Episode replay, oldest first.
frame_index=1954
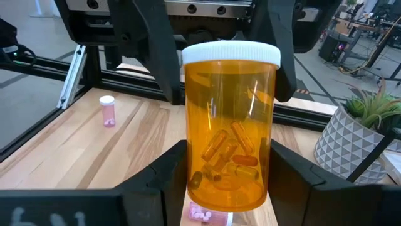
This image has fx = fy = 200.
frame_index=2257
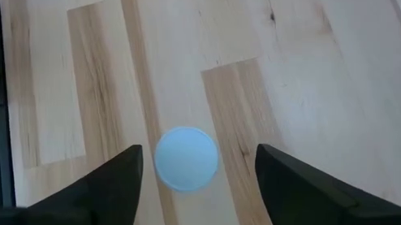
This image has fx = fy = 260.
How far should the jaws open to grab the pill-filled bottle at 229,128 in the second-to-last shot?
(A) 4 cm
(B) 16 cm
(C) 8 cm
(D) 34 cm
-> (A)
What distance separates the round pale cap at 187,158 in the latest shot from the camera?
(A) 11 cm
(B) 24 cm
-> (A)
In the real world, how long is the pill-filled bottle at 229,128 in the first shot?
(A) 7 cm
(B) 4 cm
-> (A)
